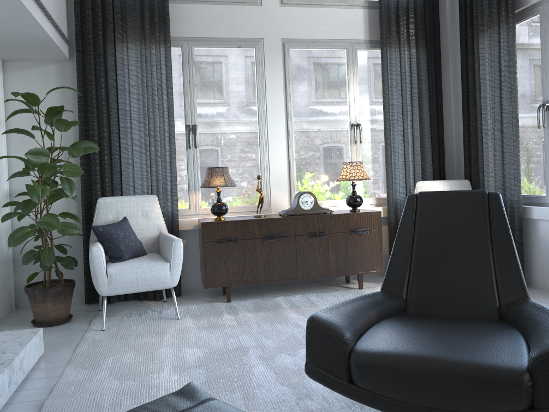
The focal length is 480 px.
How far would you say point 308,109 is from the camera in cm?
415

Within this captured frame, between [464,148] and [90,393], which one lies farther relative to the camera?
[464,148]

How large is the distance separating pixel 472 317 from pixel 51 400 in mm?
1744

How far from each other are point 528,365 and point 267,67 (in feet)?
10.6

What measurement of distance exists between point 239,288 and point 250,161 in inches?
41.9

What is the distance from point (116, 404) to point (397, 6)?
3.73m

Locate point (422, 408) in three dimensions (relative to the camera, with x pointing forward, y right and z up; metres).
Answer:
(1.45, 0.43, -0.59)

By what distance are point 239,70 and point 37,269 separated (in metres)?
2.25

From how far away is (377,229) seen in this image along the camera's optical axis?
12.4 feet

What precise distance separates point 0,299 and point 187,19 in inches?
99.8

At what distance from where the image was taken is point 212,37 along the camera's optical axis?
393 centimetres

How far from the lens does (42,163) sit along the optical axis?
2848 millimetres

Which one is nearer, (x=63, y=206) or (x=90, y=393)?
(x=90, y=393)

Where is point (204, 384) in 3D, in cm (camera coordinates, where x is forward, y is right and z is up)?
(218, -31, -79)

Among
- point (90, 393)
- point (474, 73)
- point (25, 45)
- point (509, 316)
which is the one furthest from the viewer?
point (474, 73)

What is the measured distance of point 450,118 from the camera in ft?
14.5

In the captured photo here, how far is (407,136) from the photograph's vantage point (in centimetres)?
417

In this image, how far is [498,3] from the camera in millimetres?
3649

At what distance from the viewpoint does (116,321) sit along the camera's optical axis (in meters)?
3.24

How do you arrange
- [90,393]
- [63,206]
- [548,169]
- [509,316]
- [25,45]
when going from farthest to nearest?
[63,206] > [548,169] > [25,45] > [90,393] > [509,316]

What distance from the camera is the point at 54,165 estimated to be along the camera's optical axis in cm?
279

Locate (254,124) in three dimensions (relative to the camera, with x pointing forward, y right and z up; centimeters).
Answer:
(406, -17, 69)
